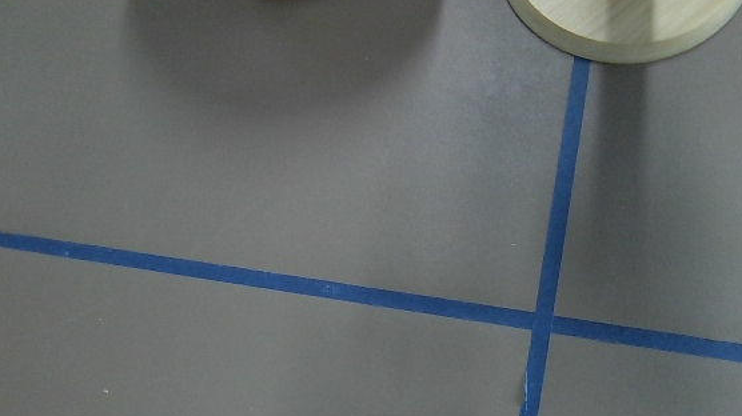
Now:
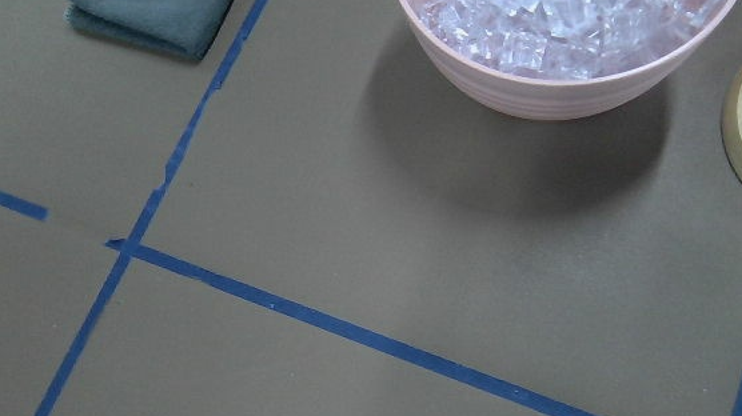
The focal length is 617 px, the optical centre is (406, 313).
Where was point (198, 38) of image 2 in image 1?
out of view
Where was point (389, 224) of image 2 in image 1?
[172, 142]
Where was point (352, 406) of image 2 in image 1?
[166, 337]
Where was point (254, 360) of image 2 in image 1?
[58, 313]
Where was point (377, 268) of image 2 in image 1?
[167, 191]
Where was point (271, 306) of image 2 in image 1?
[66, 253]
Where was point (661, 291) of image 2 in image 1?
[458, 154]
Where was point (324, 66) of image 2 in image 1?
out of view
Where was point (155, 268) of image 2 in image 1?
out of view
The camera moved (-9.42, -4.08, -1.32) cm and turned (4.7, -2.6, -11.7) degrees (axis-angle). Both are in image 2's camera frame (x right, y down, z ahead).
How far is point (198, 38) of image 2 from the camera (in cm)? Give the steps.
Same point in image 1: out of view, so can't triangulate
Estimated depth ≈ 45.0 cm
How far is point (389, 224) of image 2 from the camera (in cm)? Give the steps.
Same point in image 1: (172, 142)
Lens distortion: small
Corrected for the turn = (172, 142) rotated by (-4.7, 2.6, 11.7) degrees = (241, 158)
Disparity in x = 241 - 389 = -148 px
Pixels from centre = 241 - 406 = -165 px
Depth = (focal length * move right - pixels from centre * move ahead) / disparity = (617 * (-9.42) - (-165) * (-1.32)) / (-148) = (-5812.14 - 217.8) / (-148) = -6029.94 / (-148) = 40.7 cm
